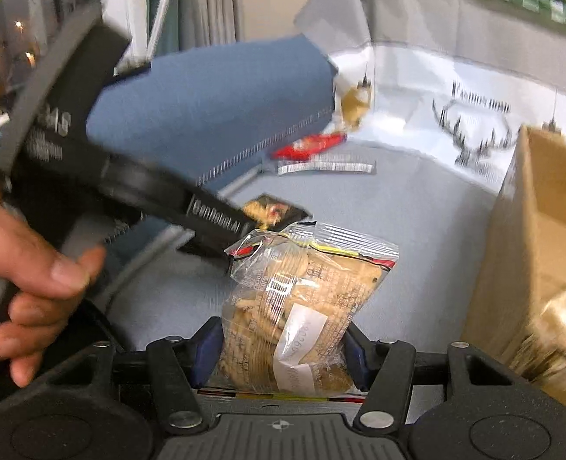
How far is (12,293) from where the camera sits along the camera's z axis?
11.8 centimetres

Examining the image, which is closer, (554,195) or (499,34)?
(554,195)

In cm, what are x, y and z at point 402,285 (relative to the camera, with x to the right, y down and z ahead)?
(10.6, 4.8, 27.3)

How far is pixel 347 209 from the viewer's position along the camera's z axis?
369mm

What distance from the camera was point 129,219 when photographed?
165 millimetres

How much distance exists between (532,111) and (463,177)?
0.25 meters

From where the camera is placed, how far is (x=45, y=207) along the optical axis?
0.421 feet

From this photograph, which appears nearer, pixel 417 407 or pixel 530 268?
pixel 530 268

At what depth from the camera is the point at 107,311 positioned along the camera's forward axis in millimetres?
248

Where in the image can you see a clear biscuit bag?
(302, 305)

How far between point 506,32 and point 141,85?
24.63 inches

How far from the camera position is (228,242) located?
19.7 centimetres

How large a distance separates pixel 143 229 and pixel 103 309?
9.5 centimetres

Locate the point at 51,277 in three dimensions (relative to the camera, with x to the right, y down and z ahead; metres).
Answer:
(-0.103, 0.019, 0.118)

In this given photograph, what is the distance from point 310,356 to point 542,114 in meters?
0.63

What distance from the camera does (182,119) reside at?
1.029 ft

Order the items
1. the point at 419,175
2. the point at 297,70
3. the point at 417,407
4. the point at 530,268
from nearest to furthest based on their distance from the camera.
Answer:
1. the point at 530,268
2. the point at 417,407
3. the point at 419,175
4. the point at 297,70

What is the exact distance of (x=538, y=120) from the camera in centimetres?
44.1
